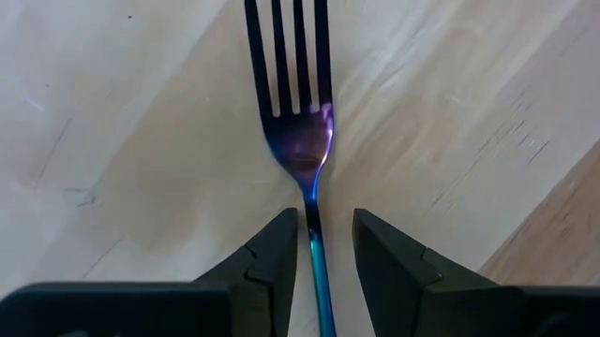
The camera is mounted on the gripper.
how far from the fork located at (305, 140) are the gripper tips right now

About 1.3 in

